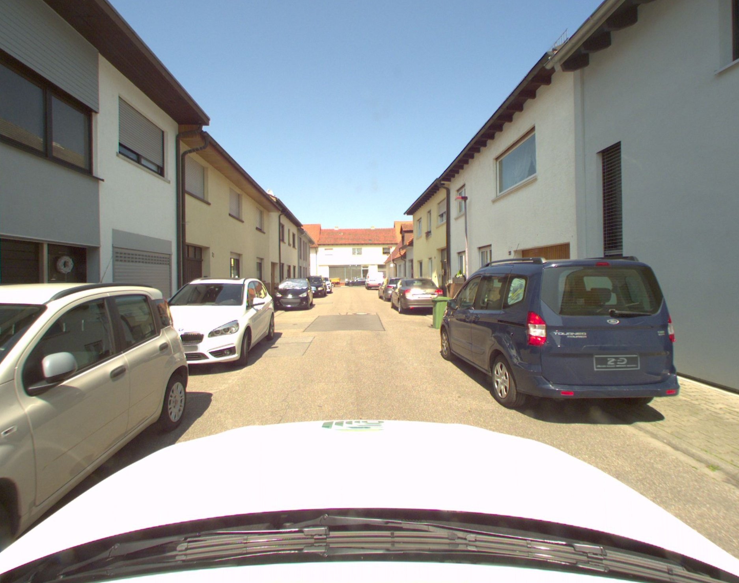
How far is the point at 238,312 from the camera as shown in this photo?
675 centimetres

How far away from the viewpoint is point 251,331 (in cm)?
714

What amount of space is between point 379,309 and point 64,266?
1258 cm

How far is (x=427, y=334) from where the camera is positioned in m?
10.0

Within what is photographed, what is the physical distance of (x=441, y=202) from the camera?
20804mm

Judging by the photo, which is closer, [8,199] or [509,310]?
[509,310]

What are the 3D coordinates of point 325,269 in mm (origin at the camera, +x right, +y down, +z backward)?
(-6845, -3410, -59245)

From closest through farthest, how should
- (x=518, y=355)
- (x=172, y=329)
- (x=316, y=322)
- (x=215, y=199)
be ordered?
(x=172, y=329)
(x=518, y=355)
(x=316, y=322)
(x=215, y=199)

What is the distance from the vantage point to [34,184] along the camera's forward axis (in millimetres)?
5498

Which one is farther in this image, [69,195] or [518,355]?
[69,195]

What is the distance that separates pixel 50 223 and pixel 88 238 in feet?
2.98

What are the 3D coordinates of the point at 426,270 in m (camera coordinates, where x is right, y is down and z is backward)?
(3.61, -1.38, -24.63)

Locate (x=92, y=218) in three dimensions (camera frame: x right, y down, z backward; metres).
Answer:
(-5.18, -1.35, -6.81)

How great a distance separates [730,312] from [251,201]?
58.5 feet

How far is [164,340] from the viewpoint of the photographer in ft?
12.3

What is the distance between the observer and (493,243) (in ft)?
42.8

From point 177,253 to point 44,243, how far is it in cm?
445

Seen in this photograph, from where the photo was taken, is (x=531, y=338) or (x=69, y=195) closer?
(x=531, y=338)

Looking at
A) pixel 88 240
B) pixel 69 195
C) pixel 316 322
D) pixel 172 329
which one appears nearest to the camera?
pixel 172 329

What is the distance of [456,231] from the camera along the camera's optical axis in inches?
691

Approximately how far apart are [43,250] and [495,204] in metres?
11.8

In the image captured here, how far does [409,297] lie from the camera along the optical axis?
49.2 feet

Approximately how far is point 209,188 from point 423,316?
892 centimetres
